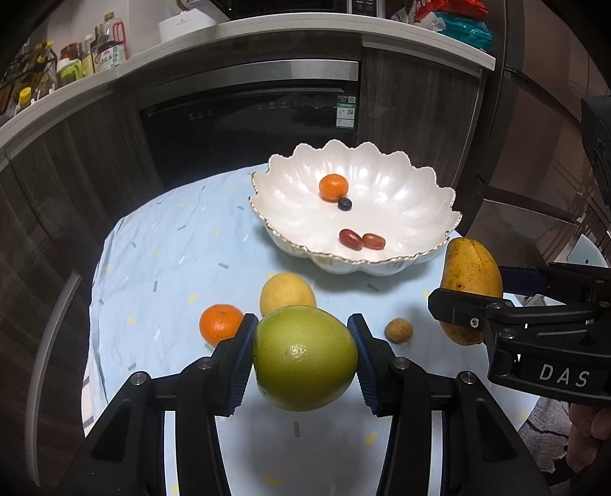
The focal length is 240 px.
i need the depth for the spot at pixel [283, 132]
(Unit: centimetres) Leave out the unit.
52.4
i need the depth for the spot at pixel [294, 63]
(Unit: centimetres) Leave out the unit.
38.1
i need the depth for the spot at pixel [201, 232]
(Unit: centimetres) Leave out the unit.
33.0
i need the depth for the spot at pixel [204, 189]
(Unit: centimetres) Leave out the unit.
40.7
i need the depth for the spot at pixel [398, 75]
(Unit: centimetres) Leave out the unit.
37.7
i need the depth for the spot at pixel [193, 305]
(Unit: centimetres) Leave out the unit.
25.0
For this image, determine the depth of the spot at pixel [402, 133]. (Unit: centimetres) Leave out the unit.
49.3
